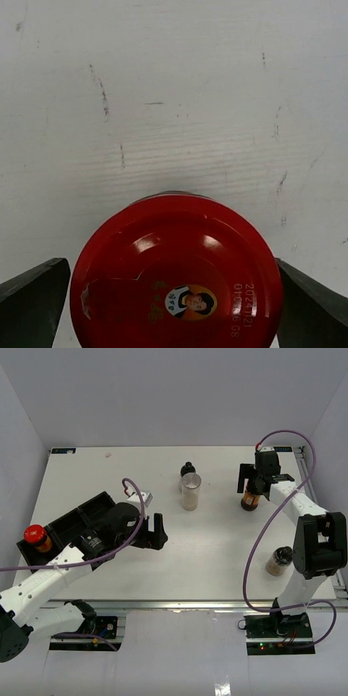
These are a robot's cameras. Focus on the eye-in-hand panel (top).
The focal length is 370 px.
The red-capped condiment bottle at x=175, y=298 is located 41 mm from the end effector's fingertips.
